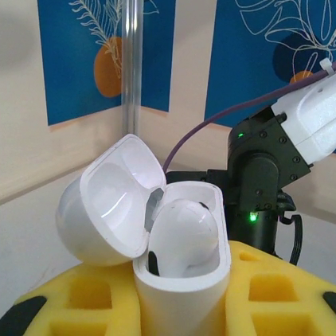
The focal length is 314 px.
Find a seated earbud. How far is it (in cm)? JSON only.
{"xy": [183, 228], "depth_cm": 6.6}
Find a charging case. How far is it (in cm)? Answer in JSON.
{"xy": [181, 279], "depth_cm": 6.0}
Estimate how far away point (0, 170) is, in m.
0.632
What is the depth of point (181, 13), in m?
0.777
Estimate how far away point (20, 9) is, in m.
0.589
